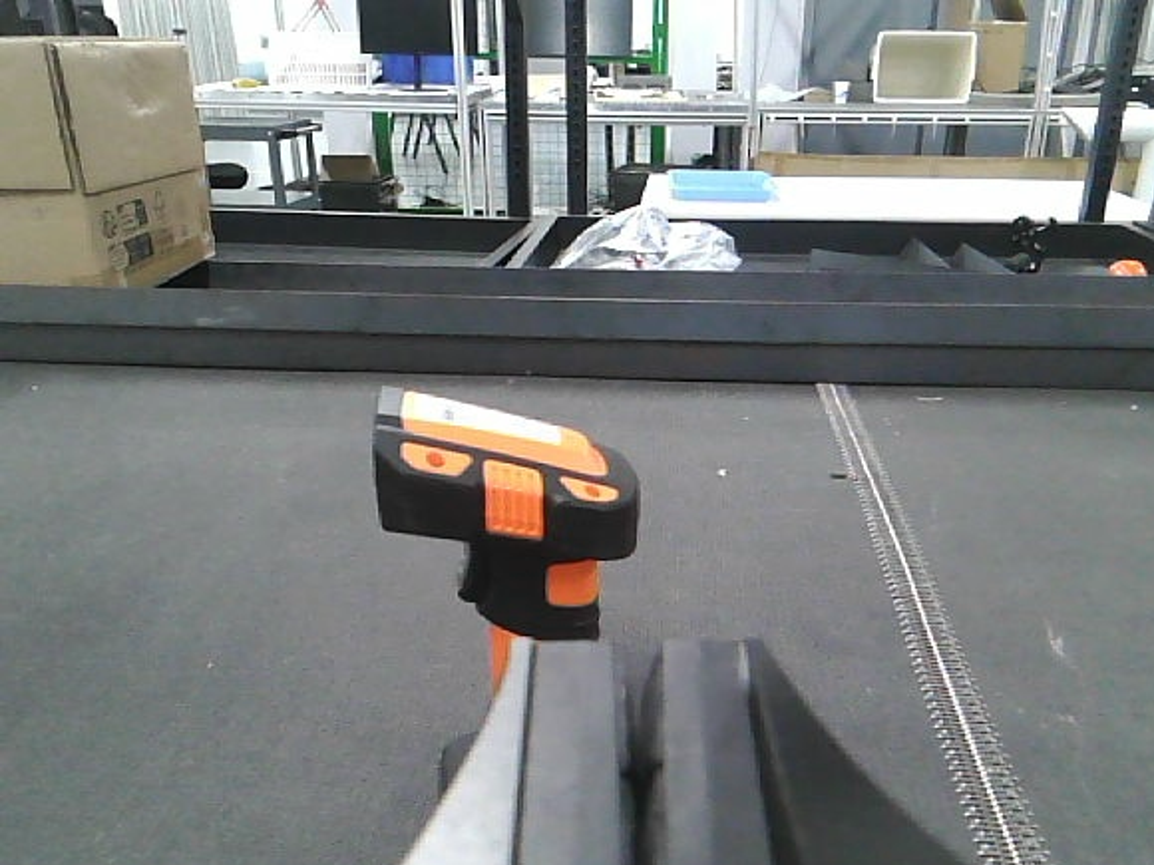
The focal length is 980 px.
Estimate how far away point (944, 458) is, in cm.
77.9
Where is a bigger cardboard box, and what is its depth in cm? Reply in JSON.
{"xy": [104, 183], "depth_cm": 99.0}
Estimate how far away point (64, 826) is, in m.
0.42
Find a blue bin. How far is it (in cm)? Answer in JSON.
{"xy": [691, 183], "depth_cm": 230.1}
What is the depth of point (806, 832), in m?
0.08
